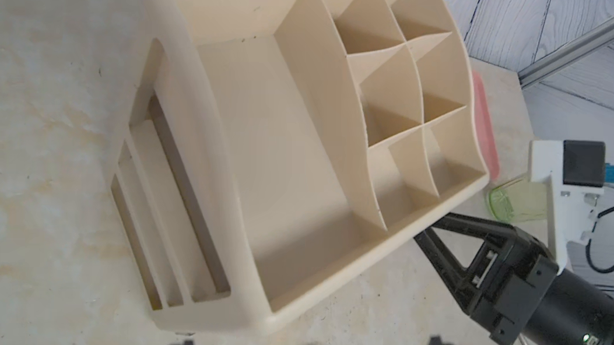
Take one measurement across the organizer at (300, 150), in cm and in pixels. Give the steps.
Actual size ≈ 24.6 cm
Opposite edges: (121, 148), (477, 144)
Size in pixels = √((477 - 121)² + (148 - 144)²) = 356 px
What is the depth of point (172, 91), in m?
0.196
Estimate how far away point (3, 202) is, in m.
0.348
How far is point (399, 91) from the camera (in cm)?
25.3
